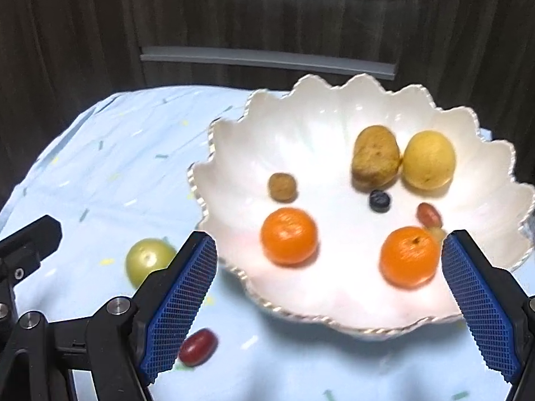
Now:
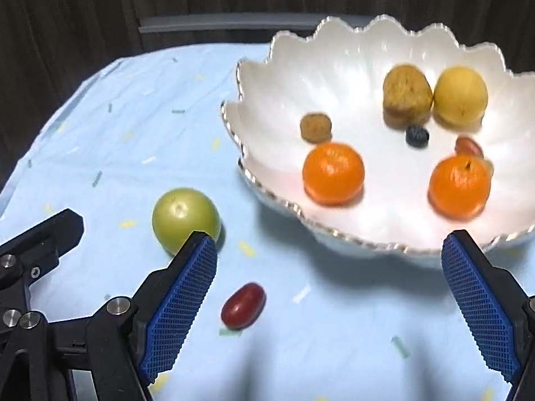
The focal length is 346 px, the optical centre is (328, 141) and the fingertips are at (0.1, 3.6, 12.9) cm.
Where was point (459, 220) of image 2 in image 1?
[405, 289]
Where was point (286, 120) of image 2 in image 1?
[255, 178]
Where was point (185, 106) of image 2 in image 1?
[168, 151]
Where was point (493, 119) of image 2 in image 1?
[459, 186]
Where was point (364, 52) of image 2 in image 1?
[340, 111]
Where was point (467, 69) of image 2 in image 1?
[437, 135]
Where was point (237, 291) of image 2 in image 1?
[193, 334]
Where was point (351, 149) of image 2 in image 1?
[306, 215]
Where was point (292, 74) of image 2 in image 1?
[266, 131]
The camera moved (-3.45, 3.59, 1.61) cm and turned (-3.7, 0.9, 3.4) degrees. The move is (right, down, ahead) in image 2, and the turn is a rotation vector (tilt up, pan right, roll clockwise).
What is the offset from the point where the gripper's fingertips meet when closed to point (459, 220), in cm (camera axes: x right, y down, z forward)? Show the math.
Match in image 1: (405, 289)
Lens distortion: large, but it has little effect on this depth
Corrected for the turn = (405, 289) rotated by (3.7, -0.9, -3.4) degrees = (405, 258)
Disparity in x = 405 - 459 = -54 px
Pixels from centre = 405 - 328 = 77 px
Depth = (focal length * move right - pixels from centre * move ahead) / disparity = (346 * (-3.45) - 77 * 1.61) / (-54) = (-1193.7 - 123.97) / (-54) = -1317.67 / (-54) = 24.4 cm
Right of the camera: about 9.9 cm
Down from the camera: about 6.0 cm
From the fingertips = (right, down, depth) - fingertips = (9.9, 6.0, 24.4) - (0.1, 3.6, 12.9) = (9.8, 2.4, 11.5) cm
Between the fingers? no
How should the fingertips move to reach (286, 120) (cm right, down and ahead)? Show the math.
Match in image 1: (255, 178)
Lens distortion: small
Corrected for the turn = (255, 178) rotated by (3.7, -0.9, -3.4) degrees = (251, 160)
Disparity in y = 160 - 120 = 40 px
Pixels from centre = 160 - 141 = 19 px
Depth = (focal length * move down - pixels from centre * move ahead) / disparity = (346 * 3.59 - 19 * 1.61) / 40 = (1242.14 - 30.59) / 40 = 1211.55 / 40 = 30.3 cm
Right of the camera = (x - centre x) * depth / focal length = (286 - 328) * 30.3 / 346 = -3.7 cm
Down from the camera = (y - centre y) * depth / focal length = (120 - 141) * 30.3 / 346 = -1.8 cm
From the fingertips = (right, down, depth) - fingertips = (-3.7, -1.8, 30.3) - (0.1, 3.6, 12.9) = (-3.8, -5.4, 17.4) cm
Between the fingers? no
